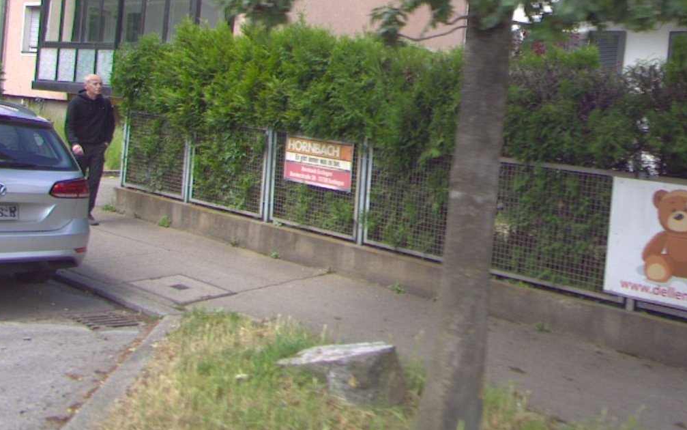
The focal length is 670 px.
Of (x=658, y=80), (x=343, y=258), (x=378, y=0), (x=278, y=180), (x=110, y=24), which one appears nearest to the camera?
(x=658, y=80)

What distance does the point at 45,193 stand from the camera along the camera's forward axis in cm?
539

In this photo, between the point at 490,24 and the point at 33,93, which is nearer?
the point at 490,24

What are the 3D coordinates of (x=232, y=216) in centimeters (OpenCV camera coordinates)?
(-126, 0, 831)

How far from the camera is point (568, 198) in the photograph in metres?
5.39

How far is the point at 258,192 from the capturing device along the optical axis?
26.5 feet

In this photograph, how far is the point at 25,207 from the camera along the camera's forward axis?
5.38m

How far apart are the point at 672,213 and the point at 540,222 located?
1.25 m

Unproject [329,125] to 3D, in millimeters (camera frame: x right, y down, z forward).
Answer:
(-136, -887, 7024)

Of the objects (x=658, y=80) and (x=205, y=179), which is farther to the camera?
(x=205, y=179)

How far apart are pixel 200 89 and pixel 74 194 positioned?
3.12 metres

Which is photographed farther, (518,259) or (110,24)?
(110,24)

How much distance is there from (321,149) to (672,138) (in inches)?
144

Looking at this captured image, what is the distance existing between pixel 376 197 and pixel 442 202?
80 cm

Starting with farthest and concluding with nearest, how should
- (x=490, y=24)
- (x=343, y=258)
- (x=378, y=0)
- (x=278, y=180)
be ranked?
(x=378, y=0), (x=278, y=180), (x=343, y=258), (x=490, y=24)

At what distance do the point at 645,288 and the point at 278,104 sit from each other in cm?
436

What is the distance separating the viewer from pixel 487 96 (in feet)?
9.03

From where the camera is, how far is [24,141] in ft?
20.5

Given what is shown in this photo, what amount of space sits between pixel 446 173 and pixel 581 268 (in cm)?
150

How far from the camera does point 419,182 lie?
6.70 m

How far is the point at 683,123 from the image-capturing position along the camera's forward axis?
483 centimetres

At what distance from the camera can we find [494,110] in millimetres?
2743

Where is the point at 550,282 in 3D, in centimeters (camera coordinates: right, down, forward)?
(172, 56, 548)
